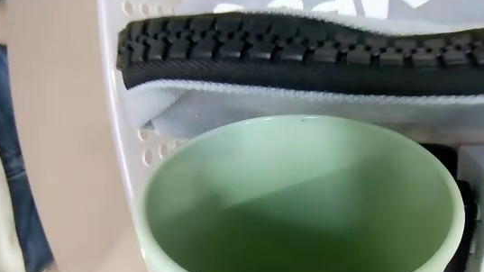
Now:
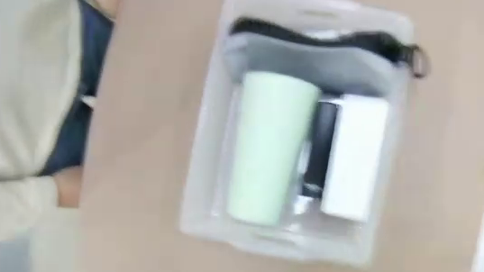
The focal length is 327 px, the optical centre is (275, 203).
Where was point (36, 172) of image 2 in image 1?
out of view
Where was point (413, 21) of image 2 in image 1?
out of view
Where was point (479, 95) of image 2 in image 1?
out of view
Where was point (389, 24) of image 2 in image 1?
out of view
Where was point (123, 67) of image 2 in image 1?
[38, 132]
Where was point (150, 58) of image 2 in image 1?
[64, 109]
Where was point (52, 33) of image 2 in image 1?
out of view
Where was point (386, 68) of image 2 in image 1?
out of view
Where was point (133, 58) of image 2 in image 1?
[45, 116]
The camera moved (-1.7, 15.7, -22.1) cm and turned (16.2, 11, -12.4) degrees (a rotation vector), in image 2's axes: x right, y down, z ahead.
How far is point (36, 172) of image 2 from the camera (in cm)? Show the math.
Match in image 1: out of view, so can't triangulate
Depth by eye ≈ 44.4 cm
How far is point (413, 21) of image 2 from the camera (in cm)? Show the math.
Match in image 1: out of view, so can't triangulate
Depth by eye ≈ 37.5 cm
